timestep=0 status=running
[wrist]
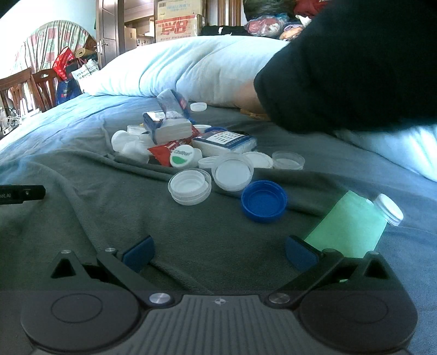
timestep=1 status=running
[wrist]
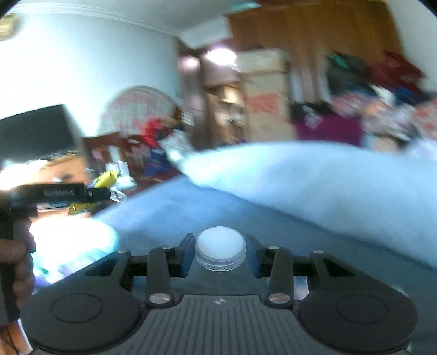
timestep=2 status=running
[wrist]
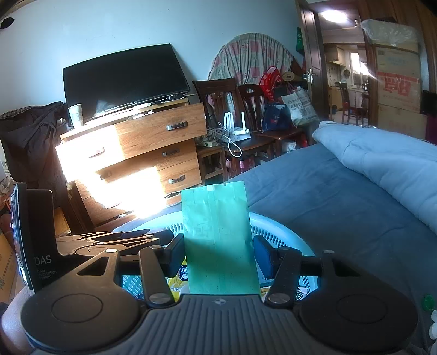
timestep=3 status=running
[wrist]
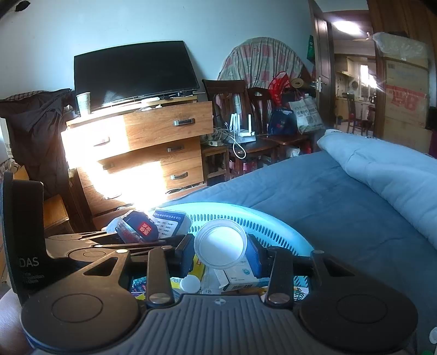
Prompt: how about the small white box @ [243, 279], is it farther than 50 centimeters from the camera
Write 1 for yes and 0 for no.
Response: 0

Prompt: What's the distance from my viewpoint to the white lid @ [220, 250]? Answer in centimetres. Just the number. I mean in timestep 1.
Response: 12.6

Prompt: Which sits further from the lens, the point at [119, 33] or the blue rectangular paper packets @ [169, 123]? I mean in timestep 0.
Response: point at [119, 33]

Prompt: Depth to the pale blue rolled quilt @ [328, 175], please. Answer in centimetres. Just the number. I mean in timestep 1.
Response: 53.3

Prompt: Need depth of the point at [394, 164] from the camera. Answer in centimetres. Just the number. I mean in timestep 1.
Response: 40.5

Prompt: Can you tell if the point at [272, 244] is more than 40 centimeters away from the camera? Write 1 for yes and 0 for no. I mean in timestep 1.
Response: 1

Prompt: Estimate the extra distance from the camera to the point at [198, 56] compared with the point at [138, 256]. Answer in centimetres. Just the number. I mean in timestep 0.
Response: 37.0

